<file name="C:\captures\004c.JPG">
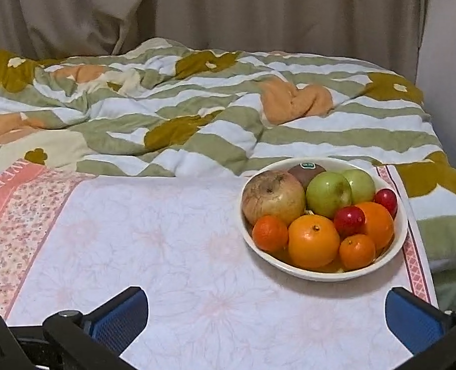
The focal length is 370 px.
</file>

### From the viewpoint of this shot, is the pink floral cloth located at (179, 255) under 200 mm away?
nope

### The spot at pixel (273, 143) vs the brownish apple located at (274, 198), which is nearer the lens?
The brownish apple located at (274, 198), by the look of it.

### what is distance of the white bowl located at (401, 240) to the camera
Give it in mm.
The camera is 369 mm from the white bowl located at (401, 240).

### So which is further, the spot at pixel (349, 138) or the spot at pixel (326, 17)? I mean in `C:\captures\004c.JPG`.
That would be the spot at pixel (326, 17).

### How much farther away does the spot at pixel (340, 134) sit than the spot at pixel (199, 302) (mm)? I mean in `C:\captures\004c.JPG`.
About 554 mm.

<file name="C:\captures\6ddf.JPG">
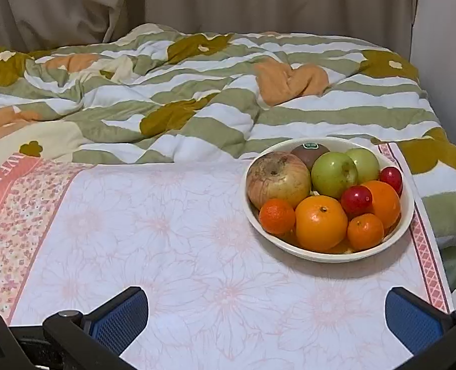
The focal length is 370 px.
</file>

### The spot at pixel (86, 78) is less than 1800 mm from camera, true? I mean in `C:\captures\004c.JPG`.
yep

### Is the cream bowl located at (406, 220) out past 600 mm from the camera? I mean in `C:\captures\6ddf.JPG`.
nope

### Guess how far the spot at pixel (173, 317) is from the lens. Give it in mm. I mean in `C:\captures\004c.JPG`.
358 mm from the camera.

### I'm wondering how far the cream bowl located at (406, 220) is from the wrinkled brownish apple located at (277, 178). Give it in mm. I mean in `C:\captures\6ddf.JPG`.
Roughly 146 mm in a straight line.

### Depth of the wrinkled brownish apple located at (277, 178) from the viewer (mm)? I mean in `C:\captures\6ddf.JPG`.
Looks like 388 mm.

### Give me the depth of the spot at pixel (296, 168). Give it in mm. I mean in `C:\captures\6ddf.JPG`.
Estimated at 393 mm.

